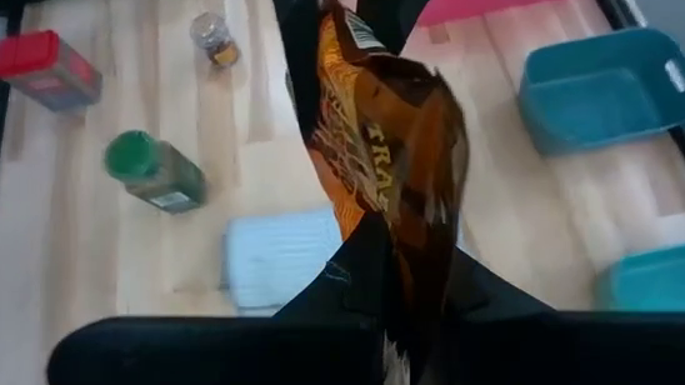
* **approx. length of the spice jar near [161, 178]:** 0.102 metres
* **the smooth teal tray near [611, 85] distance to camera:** 0.439 metres
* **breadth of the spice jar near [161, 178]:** 0.053 metres
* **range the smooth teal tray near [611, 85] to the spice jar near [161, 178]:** 0.464 metres
